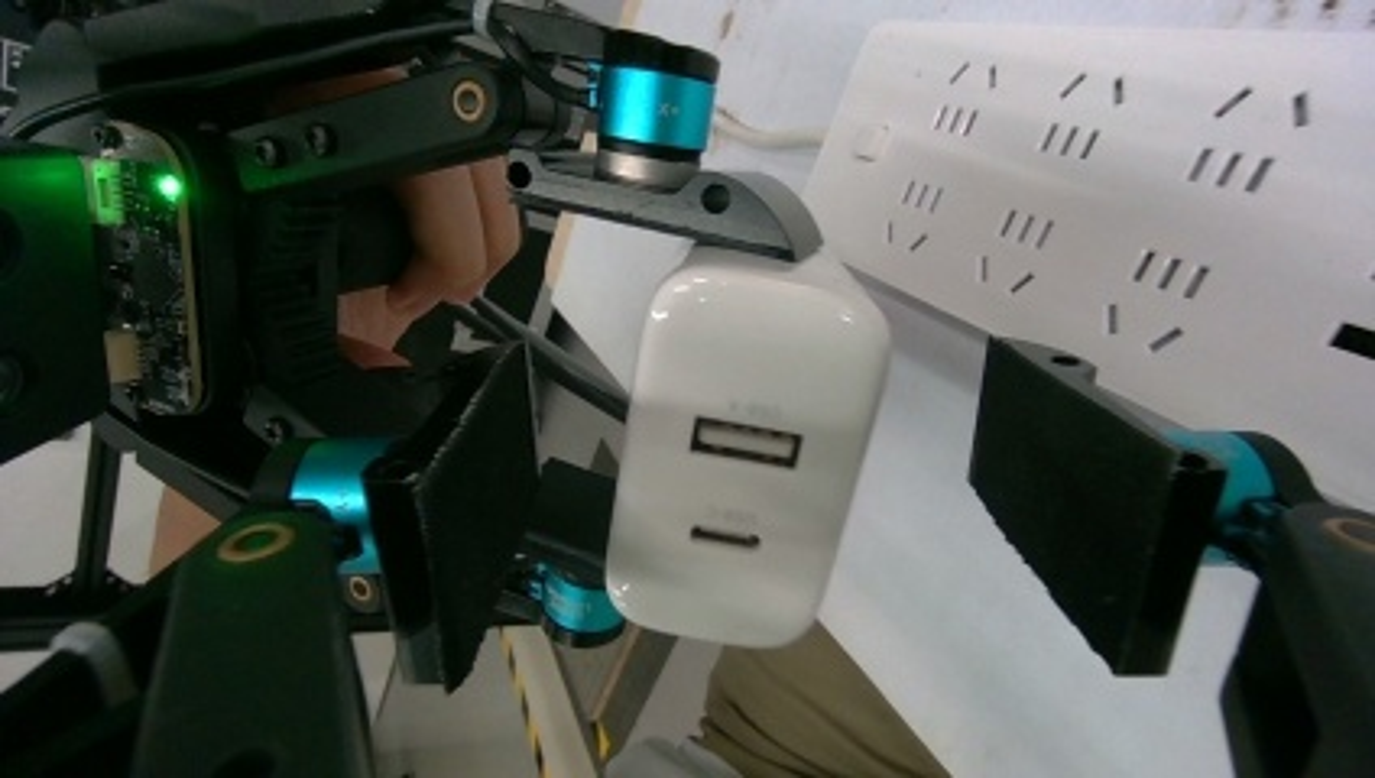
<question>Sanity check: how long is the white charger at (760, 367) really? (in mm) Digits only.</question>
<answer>41</answer>
